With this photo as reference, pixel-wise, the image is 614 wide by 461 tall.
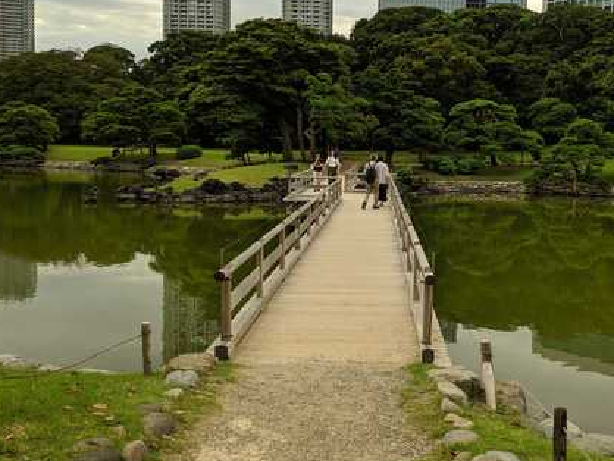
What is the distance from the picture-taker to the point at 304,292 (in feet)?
32.1

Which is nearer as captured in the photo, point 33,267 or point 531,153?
point 33,267

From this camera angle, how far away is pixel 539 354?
10.6 metres

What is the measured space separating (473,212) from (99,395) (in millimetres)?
24867

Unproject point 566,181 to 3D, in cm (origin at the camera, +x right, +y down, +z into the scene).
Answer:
(1291, -244, 3541)

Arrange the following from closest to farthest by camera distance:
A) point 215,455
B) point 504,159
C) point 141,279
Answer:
1. point 215,455
2. point 141,279
3. point 504,159

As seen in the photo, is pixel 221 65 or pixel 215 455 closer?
pixel 215 455

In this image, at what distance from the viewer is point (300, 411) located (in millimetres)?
5843

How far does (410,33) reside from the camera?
51903 mm

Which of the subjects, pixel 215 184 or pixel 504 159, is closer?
pixel 215 184

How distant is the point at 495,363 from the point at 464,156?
29.9 m

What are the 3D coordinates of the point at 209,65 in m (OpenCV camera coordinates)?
(-4.82, -8.23, 36.60)

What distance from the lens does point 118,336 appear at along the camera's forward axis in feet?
37.6

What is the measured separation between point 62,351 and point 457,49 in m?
39.0

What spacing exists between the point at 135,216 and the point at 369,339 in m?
20.2

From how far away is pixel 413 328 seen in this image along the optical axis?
26.6 ft

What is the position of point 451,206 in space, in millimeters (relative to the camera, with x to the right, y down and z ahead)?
(6247, -1047, 31203)

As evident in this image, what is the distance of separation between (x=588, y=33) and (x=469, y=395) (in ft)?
171

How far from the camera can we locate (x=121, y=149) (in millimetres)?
49897

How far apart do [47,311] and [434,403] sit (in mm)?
9007

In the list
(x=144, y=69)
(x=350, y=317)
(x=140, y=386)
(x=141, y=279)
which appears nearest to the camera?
(x=140, y=386)

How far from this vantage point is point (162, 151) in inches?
2023

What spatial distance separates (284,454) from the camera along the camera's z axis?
509 cm
